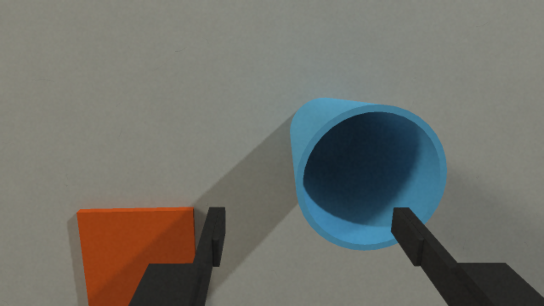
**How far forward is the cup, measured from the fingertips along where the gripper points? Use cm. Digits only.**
8.4

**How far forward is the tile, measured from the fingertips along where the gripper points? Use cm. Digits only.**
11.0

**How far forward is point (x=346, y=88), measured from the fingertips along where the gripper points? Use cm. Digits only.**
12.6

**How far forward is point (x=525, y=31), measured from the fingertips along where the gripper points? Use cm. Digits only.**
13.2

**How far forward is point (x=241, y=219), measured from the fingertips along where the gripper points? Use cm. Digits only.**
12.0

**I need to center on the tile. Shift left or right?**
left

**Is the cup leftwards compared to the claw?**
Nope.

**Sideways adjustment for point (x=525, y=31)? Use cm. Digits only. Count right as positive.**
+16.2

